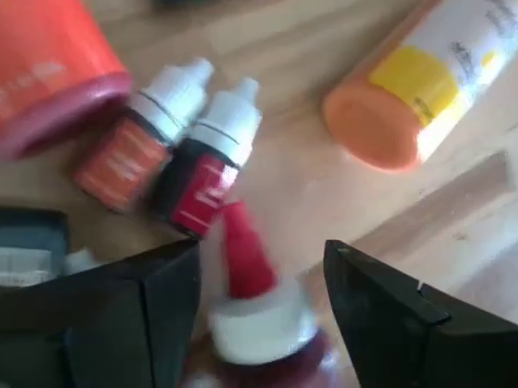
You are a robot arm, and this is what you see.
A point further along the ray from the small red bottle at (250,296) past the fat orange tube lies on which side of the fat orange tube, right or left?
Right
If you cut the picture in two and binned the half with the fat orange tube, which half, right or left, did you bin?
Right
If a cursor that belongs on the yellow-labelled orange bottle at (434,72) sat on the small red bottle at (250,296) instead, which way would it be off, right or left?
Left
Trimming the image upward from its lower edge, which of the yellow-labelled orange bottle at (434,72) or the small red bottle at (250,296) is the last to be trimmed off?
The yellow-labelled orange bottle
